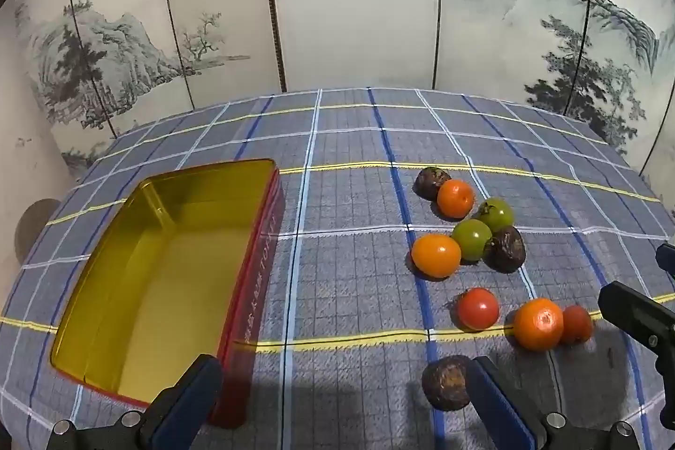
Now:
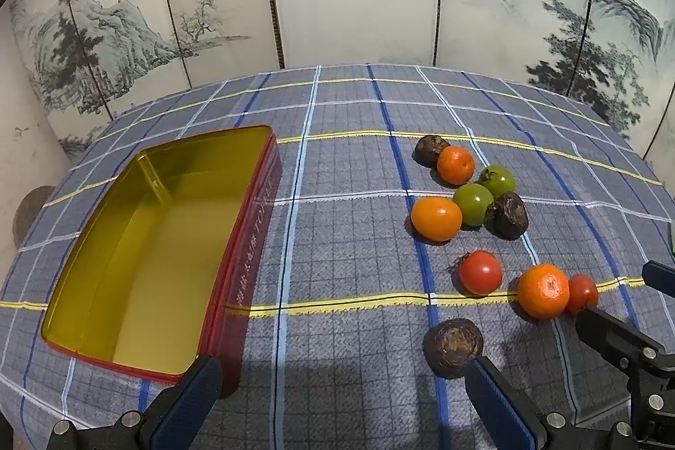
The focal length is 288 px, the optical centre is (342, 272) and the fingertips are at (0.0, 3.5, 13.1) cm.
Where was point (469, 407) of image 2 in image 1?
[464, 436]
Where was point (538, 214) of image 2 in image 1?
[535, 244]
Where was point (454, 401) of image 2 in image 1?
[450, 432]
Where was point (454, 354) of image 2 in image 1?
[451, 389]
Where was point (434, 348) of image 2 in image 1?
[433, 384]
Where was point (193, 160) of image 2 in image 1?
[197, 190]
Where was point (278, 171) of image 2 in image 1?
[281, 204]
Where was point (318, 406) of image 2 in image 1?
[322, 437]
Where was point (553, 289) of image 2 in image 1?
[548, 323]
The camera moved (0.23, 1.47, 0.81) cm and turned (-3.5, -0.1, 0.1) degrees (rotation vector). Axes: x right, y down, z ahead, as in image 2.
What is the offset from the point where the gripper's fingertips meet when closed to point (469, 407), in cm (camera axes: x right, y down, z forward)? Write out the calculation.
In image 1: (464, 436)
Lens distortion: too large to triangulate
Depth ≈ 14.7 cm
Right of the camera ≈ 7.6 cm
Down from the camera ≈ 8.1 cm
Offset = (right, down, depth) − fingertips = (7.6, 8.1, 14.7) − (0.0, 3.5, 13.1) = (7.6, 4.6, 1.6) cm
Would closing now pinch that exact spot? no
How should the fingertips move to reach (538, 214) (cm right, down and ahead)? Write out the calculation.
In image 1: (535, 244)
Lens distortion: too large to triangulate
Depth ≈ 23.4 cm
Right of the camera ≈ 19.4 cm
Down from the camera ≈ -5.7 cm
Offset = (right, down, depth) − fingertips = (19.4, -5.7, 23.4) − (0.0, 3.5, 13.1) = (19.4, -9.2, 10.3) cm
Would closing now pinch that exact spot? no
